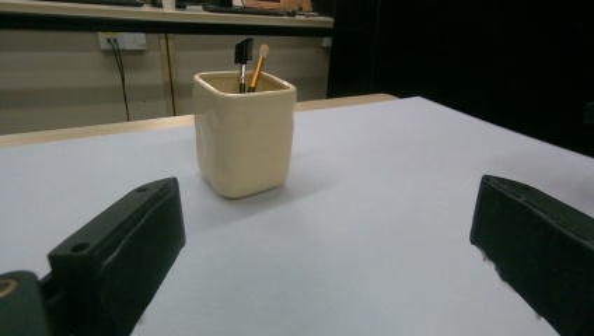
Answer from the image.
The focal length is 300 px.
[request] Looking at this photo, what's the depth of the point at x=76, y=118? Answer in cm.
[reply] 125.1 centimeters
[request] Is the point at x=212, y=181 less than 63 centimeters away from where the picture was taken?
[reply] Yes
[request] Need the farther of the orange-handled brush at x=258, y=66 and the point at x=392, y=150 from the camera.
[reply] The point at x=392, y=150
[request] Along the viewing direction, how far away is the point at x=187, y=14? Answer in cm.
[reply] 130.2 centimeters
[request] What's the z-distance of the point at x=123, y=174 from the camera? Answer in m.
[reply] 0.327 meters
